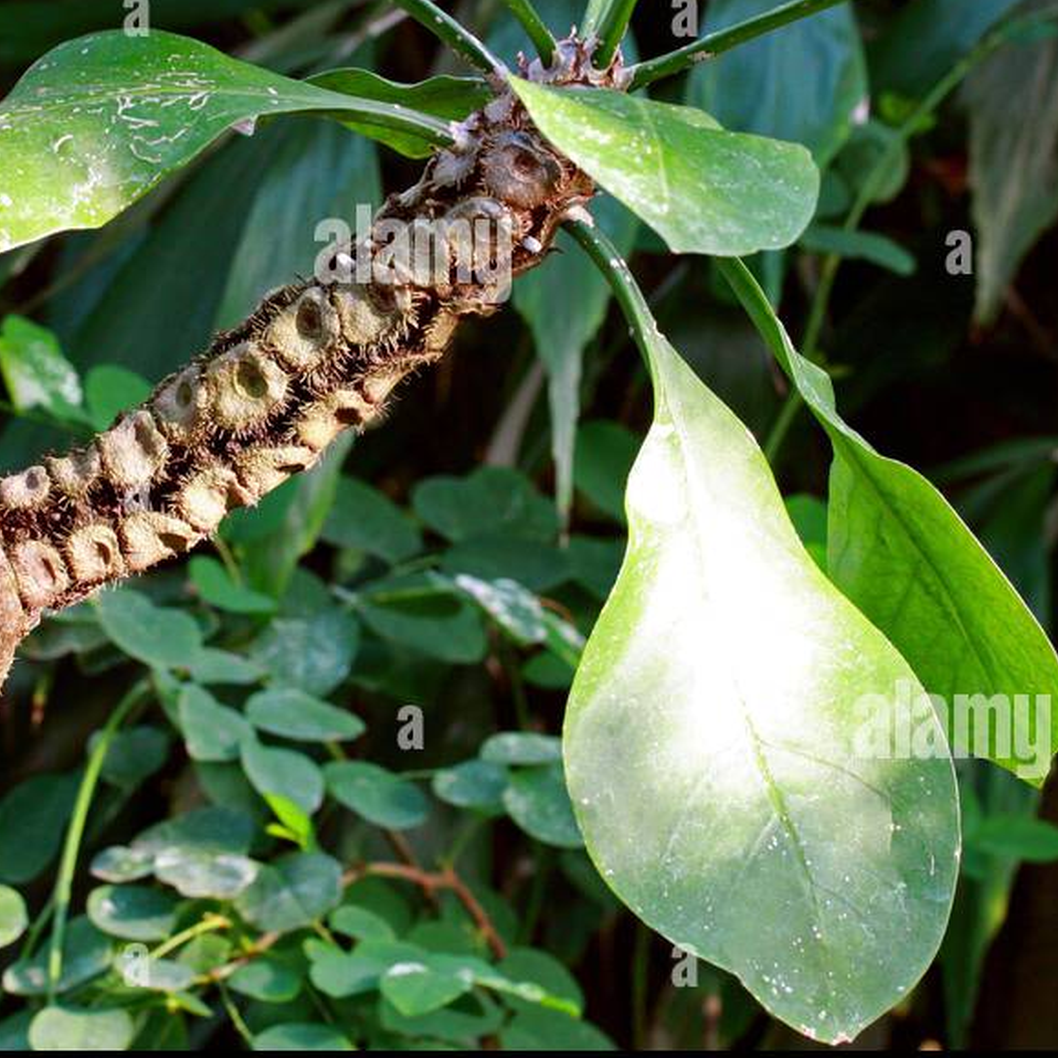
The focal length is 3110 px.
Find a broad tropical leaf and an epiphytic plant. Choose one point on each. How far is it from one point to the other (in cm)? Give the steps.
Broad tropical leaf: at (755, 740), depth ≈ 69.9 cm
Epiphytic plant: at (715, 598), depth ≈ 71.5 cm
Gap in the image plane ≈ 3.2 cm
Depth gap = 71.5 - 69.9 = 1.6 cm
Total distance = √(gap in the image plane² + depth gap²) = √(3.2² + 1.6²) = 3.6 cm
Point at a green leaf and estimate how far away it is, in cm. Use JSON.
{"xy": [2, 161], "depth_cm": 67.5}
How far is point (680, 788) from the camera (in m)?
0.688
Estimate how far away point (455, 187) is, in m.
0.715
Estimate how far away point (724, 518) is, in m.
0.728
